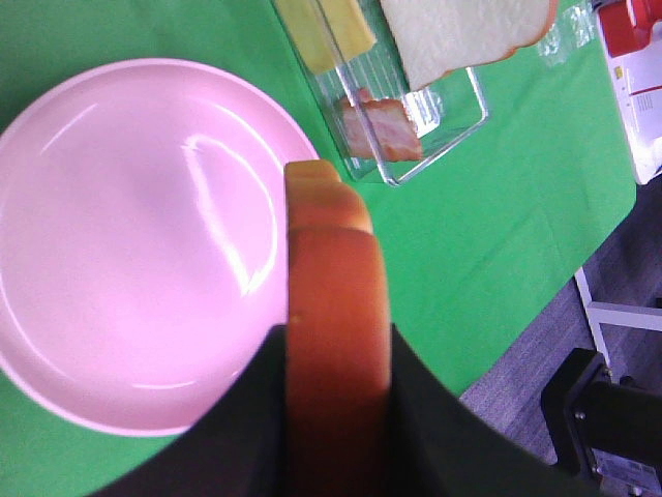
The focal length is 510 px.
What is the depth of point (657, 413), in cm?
47.4
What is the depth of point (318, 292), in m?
0.09
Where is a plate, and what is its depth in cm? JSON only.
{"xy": [143, 269], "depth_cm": 29.6}
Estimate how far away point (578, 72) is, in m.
0.62
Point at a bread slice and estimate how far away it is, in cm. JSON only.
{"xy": [442, 36], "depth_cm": 39.7}
